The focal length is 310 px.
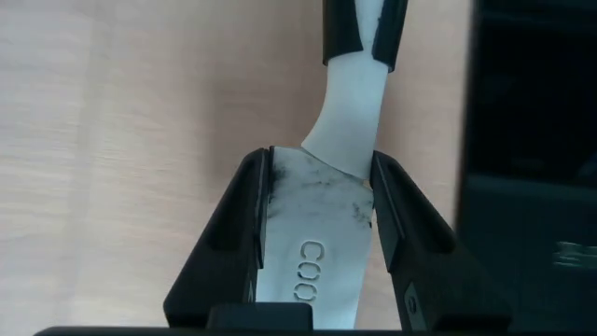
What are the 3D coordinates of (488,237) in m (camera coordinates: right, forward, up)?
(0.112, 0.175, -0.042)

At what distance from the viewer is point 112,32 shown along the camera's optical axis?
17.4 centimetres

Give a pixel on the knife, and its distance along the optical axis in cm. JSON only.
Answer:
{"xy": [347, 140], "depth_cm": 11.7}

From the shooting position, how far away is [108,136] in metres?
0.171

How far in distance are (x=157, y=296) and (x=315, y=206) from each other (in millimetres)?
112

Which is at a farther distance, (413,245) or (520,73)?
(520,73)

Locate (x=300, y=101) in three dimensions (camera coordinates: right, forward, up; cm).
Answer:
(0.3, 17.5, 3.7)

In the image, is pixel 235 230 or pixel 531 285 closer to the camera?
pixel 235 230

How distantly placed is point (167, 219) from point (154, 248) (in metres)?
0.017

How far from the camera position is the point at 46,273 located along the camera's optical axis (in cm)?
16.5

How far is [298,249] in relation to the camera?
121mm

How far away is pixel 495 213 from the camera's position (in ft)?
0.576

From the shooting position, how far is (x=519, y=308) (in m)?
0.172

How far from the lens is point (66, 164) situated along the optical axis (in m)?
0.169

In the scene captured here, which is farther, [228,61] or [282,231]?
[228,61]

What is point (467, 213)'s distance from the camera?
17.5cm

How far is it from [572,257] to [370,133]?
0.520ft

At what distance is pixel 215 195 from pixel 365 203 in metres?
0.089
